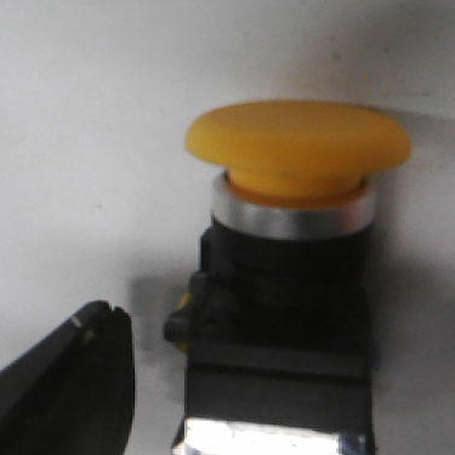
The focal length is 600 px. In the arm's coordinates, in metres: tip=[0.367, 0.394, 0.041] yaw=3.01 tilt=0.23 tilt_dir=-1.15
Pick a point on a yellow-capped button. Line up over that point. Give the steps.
Yellow-capped button: pixel (288, 151)
Where the gripper would land: (301, 342)
Gap right in the picture ≈ 0.001 m
Gap up in the picture ≈ 0.039 m
Picture right, in the arm's axes = (cos(yaw), sin(yaw)) = (cos(3.01), sin(3.01)) = (-0.991, 0.131)
Picture up, in the arm's axes = (-sin(yaw), cos(yaw)) = (-0.131, -0.991)
Move = gap right * picture right + gap up * picture up = 0.001 * (-0.991, 0.131) + 0.039 * (-0.131, -0.991) = (-0.006, -0.039) m
Goal = tip + move = (0.367, 0.394) + (-0.006, -0.039) = (0.361, 0.355) m
Distance to move = sqrt((-0.006)^2 + (-0.039)^2) = 0.039 m
Lined up before moving (within 0.02 m)? 0.039 >= 0.02, so no
